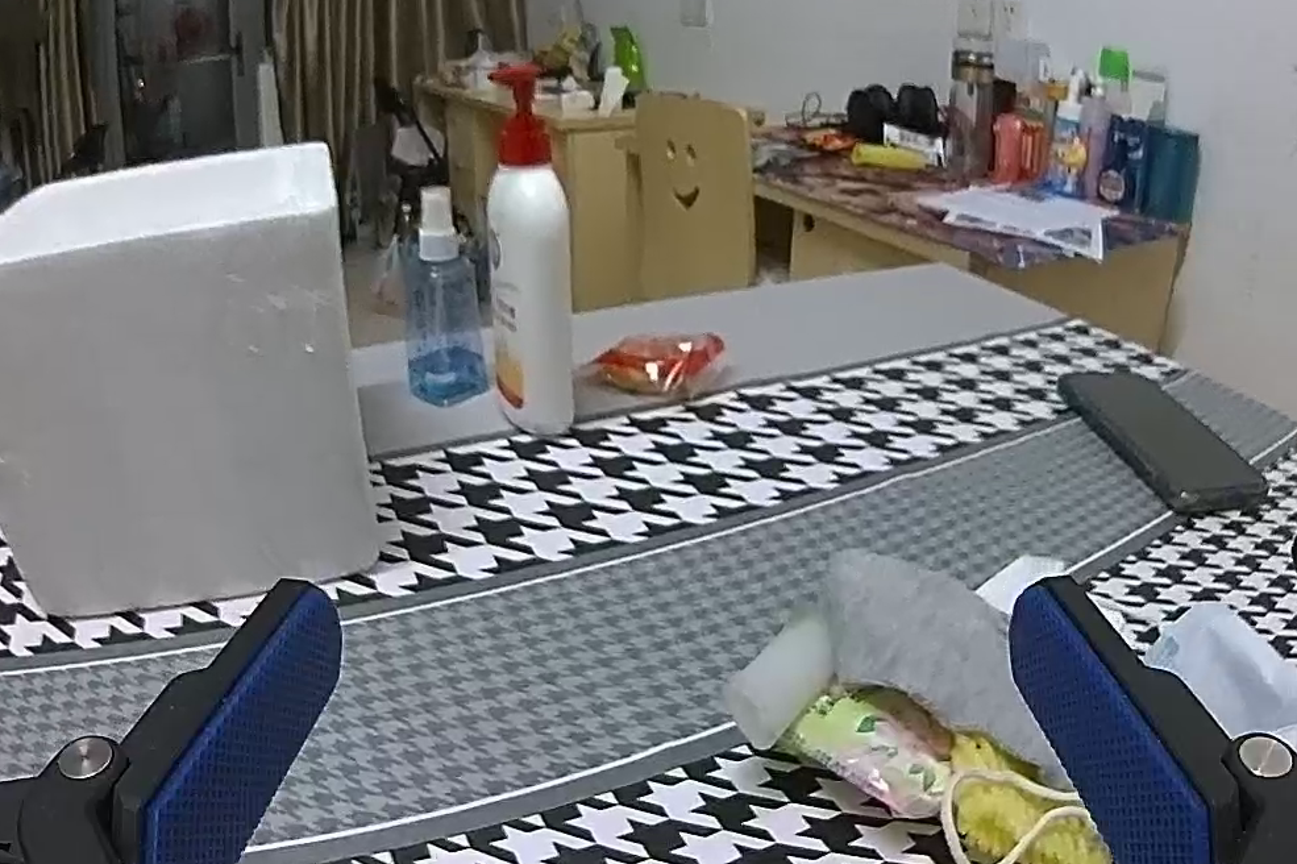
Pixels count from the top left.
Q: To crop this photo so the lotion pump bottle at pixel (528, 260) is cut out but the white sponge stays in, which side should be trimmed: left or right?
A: left
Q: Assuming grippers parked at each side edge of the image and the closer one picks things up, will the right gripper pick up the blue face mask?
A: yes
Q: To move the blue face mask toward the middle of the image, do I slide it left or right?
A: left
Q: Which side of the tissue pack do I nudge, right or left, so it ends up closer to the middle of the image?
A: right
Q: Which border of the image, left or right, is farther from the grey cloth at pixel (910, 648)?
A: left
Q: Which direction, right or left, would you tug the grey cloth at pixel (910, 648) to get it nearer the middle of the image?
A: left
